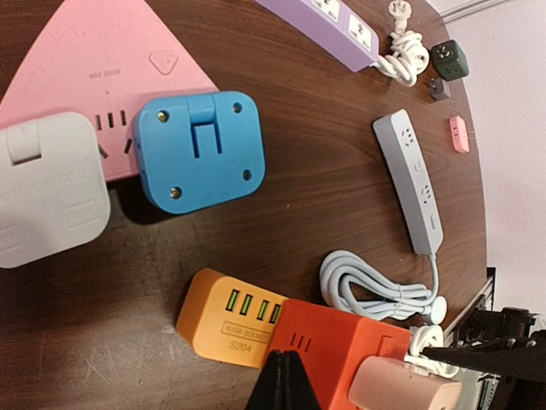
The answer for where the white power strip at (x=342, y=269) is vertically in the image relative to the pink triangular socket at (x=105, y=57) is down.
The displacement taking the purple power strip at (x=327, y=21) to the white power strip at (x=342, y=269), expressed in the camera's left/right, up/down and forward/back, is 0.9 cm right, 22.2 cm down and 1.0 cm forward.
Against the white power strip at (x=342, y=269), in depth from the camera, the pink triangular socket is closer.
